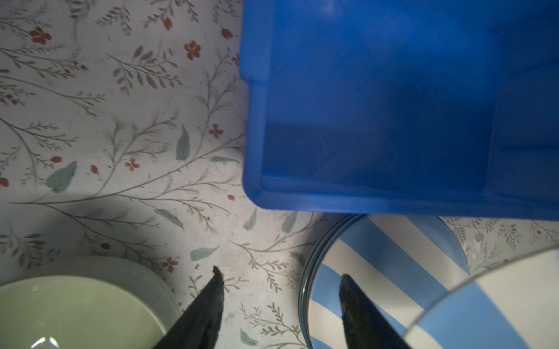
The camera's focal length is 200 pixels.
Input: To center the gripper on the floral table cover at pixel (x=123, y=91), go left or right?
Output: left
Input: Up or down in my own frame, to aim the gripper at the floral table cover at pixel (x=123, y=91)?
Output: up
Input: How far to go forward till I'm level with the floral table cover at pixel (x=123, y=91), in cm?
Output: 14.5
